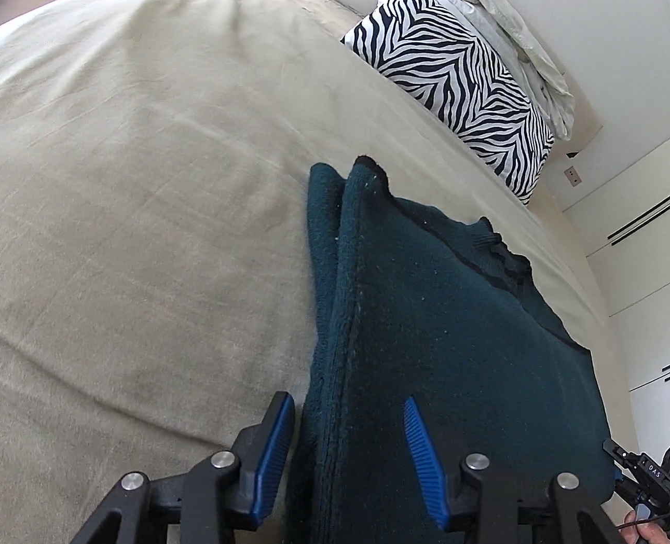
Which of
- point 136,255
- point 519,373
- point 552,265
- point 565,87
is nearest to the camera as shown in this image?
point 136,255

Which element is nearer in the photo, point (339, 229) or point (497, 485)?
point (497, 485)

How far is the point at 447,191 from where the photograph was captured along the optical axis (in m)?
0.352

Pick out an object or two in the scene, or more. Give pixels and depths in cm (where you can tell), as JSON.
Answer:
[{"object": "dark teal sweater", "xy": [450, 351], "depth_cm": 18.1}, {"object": "crumpled pale cloth", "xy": [508, 36]}, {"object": "bed", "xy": [113, 217], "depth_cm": 11.1}, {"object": "zebra-striped pillow", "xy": [460, 82], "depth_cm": 59.8}]

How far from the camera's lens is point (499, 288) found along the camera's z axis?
0.942 ft

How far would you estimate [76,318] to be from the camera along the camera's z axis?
8.5 cm

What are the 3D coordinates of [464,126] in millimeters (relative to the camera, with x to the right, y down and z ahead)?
(293, -350, 645)

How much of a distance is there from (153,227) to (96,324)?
5.0 centimetres

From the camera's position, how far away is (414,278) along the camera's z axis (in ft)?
0.649

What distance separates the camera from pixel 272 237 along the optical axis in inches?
6.29

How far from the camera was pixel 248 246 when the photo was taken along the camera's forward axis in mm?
148

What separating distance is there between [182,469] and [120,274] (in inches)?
2.99

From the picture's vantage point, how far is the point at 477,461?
2.60 inches

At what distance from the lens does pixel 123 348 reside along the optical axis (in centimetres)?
9.2

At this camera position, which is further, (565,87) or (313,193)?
(565,87)

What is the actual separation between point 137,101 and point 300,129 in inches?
5.03

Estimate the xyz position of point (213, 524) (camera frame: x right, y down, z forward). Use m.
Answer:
(-0.027, 0.052, 0.048)

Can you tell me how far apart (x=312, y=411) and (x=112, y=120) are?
0.186 metres
